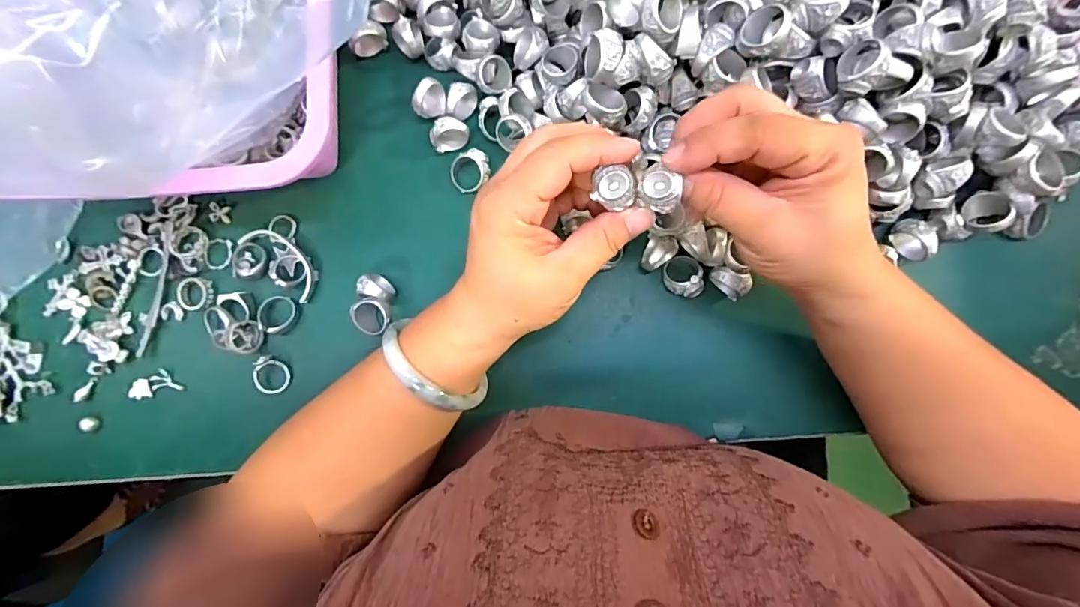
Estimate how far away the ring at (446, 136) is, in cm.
32.6
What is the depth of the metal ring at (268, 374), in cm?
32.3
